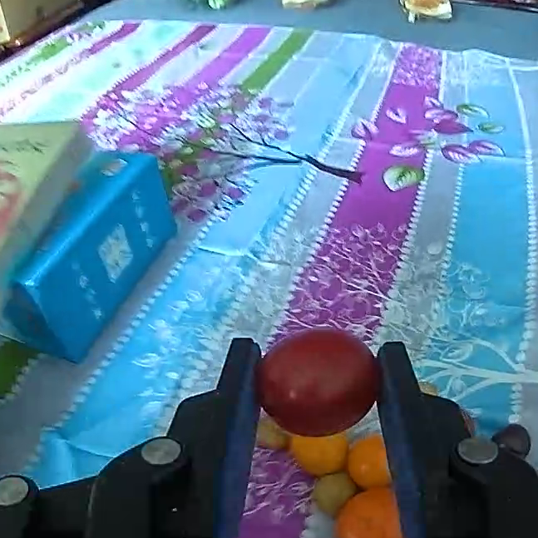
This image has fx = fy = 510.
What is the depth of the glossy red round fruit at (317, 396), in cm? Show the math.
Physical span: about 2.4 cm
Opposite edges: (317, 329), (317, 436)
Span in pixels = 436 - 329 = 107 px
Distance from the camera = focal length * physical span / span in pixels = 510 * 2.4 / 107 = 11.4 cm
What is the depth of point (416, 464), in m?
0.079
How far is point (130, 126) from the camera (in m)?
0.637
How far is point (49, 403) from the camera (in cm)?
31.9
